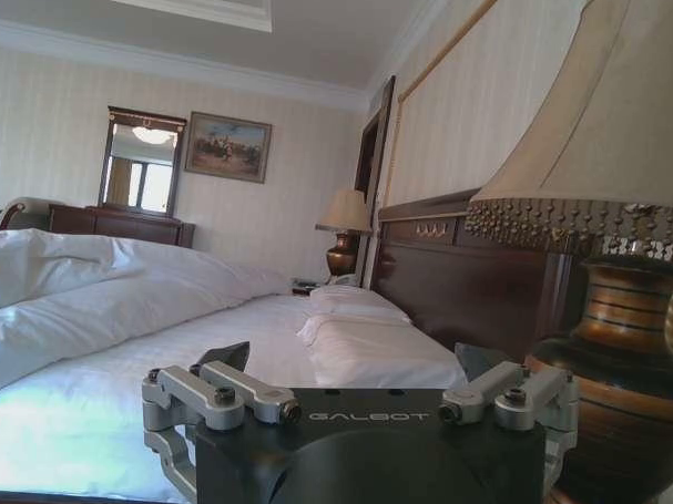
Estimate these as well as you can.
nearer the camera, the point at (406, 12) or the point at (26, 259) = the point at (26, 259)
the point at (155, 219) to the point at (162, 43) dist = 1.6 metres
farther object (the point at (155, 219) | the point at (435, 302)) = the point at (155, 219)
